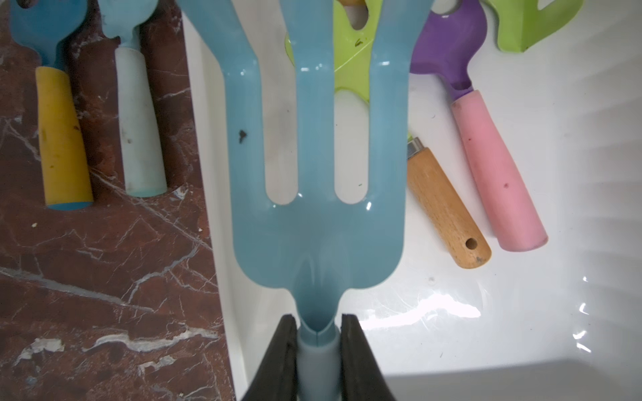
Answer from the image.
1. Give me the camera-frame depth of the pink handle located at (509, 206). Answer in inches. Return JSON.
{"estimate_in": 5.6}
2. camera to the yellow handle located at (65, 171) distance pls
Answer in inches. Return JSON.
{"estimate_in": 6.7}
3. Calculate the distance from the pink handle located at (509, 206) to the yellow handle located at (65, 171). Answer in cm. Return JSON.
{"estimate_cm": 31.4}
